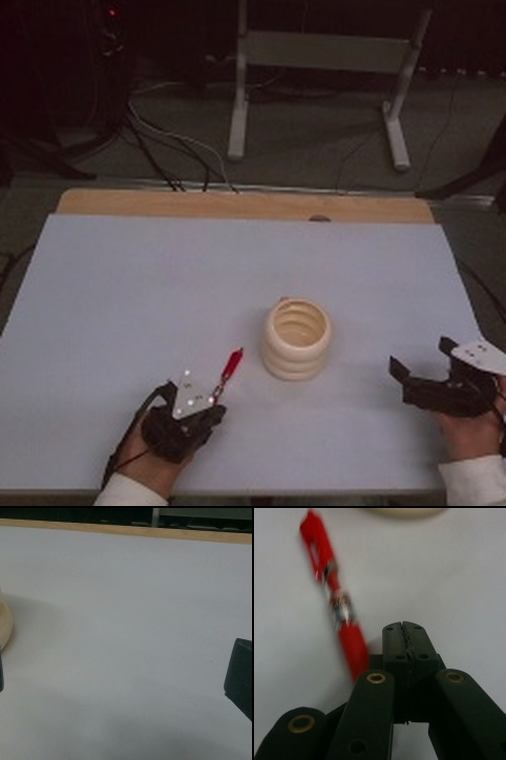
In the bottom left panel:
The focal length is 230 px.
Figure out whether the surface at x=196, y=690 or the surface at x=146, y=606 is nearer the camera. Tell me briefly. The closer one is the surface at x=196, y=690.
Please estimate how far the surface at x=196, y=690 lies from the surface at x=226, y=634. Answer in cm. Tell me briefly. Estimated: 7.2cm.
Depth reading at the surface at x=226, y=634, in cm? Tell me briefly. 22.4cm.
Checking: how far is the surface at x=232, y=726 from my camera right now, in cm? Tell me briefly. That's 16.1cm.
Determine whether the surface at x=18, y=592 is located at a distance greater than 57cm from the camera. no
